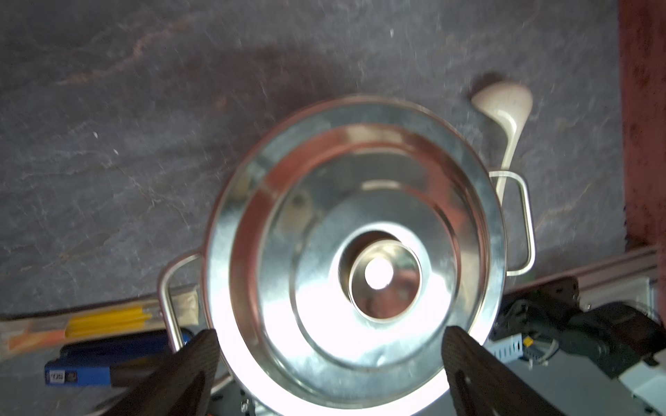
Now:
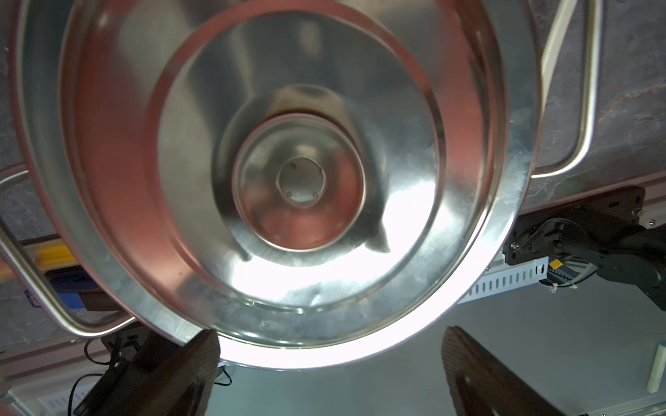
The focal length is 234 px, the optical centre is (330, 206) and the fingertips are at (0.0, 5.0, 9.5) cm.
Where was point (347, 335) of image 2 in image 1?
[398, 394]
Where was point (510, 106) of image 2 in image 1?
[490, 233]
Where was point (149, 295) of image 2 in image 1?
[250, 359]
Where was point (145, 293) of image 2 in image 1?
[248, 353]
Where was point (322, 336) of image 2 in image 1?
[380, 394]
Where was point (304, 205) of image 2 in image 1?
[381, 290]
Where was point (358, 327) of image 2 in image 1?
[405, 386]
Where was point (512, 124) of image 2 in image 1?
[492, 243]
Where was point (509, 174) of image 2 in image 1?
[493, 272]
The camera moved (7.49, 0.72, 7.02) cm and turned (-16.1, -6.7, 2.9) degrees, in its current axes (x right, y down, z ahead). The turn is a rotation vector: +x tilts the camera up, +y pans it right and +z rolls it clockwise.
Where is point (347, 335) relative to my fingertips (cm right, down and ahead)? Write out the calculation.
In image 1: (398, 394)
Lens distortion: small
Without the rotation = (398, 394) rotated by (16.1, 6.7, -2.9) degrees = (422, 305)
Shift in x = 422 - 347 = 75 px
Pixels from centre = 422 - 330 = 92 px
Depth = (focal length * move right - pixels from centre * move ahead) / shift = (234 * 7.49 - 92 * 7.02) / 75 = (1752.66 - 645.84) / 75 = 1106.82 / 75 = 14.8 cm
Right of the camera ~ 1.1 cm
Down from the camera ~ 7.7 cm
From the fingertips = (right, down, depth) - fingertips = (1.1, 7.7, 14.8) - (0.0, 5.0, 9.5) = (1.1, 2.7, 5.3) cm
Between the fingers? no
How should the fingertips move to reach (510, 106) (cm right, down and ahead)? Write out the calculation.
In image 1: (490, 233)
Lens distortion: small, but non-square pixels can throw off triangulation
Depth by eye ~ 12.8 cm
Right of the camera ~ 9.9 cm
Down from the camera ~ -5.1 cm
From the fingertips = (right, down, depth) - fingertips = (9.9, -5.1, 12.8) - (0.0, 5.0, 9.5) = (9.9, -10.1, 3.3) cm
Between the fingers? no
